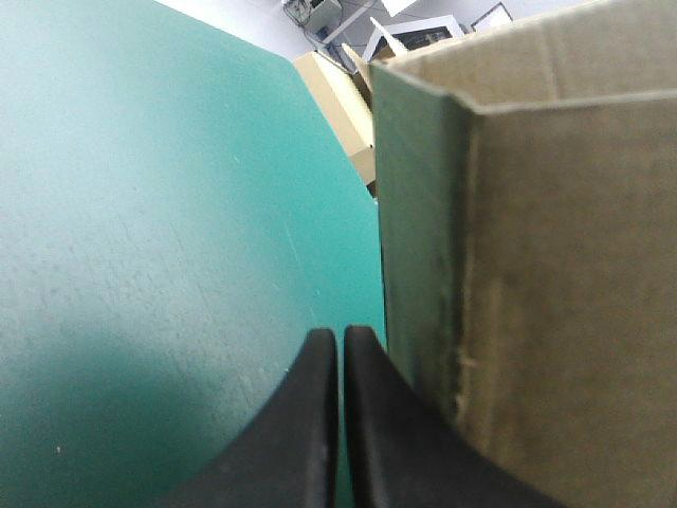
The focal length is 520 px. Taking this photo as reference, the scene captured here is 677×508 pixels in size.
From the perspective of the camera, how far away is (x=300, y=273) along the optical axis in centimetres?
53.5

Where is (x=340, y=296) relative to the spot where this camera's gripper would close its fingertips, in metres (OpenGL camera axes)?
(0.005, -0.044, -0.452)

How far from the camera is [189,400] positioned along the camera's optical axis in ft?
1.111

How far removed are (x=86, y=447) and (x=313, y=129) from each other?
62.1cm

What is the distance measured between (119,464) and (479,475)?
27.0cm

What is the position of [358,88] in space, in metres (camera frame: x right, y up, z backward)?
(0.066, 0.385, -1.439)

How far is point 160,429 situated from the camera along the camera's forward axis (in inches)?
12.23

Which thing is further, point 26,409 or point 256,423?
point 26,409

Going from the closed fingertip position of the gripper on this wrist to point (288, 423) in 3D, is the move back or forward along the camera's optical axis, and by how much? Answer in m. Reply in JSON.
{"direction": "back", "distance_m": 0.042}

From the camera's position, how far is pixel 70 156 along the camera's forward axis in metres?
0.380

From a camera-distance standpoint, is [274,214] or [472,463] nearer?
[472,463]

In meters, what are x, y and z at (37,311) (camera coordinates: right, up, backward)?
(-0.166, -0.047, -0.295)

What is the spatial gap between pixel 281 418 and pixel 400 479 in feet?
0.076

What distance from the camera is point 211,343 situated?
0.381 m

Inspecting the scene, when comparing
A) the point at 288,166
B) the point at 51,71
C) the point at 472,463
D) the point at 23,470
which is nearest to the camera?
the point at 472,463

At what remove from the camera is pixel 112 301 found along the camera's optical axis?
13.28 inches

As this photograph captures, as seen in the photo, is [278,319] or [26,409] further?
[278,319]

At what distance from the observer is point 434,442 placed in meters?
0.072

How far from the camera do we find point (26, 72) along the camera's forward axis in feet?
1.297

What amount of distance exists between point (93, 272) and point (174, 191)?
0.402 feet

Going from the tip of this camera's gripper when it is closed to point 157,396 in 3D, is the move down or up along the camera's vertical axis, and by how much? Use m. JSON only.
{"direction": "down", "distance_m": 0.071}

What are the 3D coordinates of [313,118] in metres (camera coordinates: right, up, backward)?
(-0.034, 0.181, -0.858)

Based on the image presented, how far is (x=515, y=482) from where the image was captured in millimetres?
62

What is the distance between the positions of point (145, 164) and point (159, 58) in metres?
0.177

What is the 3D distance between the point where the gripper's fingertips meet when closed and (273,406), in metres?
0.038

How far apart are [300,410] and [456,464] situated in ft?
0.085

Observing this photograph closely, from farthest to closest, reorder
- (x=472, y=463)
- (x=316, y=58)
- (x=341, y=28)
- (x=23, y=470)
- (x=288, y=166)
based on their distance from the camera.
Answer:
(x=341, y=28) → (x=316, y=58) → (x=288, y=166) → (x=23, y=470) → (x=472, y=463)
